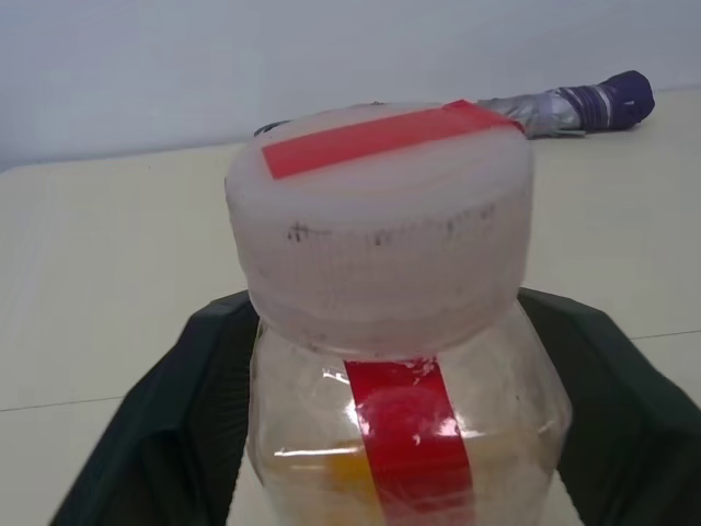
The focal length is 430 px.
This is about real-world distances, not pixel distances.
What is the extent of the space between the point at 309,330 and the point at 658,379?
52 mm

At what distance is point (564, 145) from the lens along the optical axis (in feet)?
1.406

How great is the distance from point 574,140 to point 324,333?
17.88 inches

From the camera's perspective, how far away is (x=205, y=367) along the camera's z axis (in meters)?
0.065

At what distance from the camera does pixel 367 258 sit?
0.061 meters

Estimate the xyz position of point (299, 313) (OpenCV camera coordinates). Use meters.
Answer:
(-0.008, 0.007, 0.065)

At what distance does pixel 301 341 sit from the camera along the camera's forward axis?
0.224 feet

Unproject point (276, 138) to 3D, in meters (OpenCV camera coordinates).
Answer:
(-0.012, -0.021, 0.068)

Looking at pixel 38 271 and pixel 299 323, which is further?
pixel 38 271

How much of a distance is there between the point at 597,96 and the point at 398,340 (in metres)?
0.465

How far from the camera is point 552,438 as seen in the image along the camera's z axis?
2.68 inches

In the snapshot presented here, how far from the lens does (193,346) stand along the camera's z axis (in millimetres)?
69

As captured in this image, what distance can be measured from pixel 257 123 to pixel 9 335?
0.334m

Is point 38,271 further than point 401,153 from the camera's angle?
Yes

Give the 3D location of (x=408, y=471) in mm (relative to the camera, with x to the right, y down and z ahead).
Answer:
(8, 30, 63)

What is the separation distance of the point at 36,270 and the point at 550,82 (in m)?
0.557

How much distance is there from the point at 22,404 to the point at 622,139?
0.528 meters

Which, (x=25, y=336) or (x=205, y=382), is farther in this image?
(x=25, y=336)

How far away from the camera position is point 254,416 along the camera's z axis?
6.9 cm

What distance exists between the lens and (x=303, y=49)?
0.462 m

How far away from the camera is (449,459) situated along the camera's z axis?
0.062 m
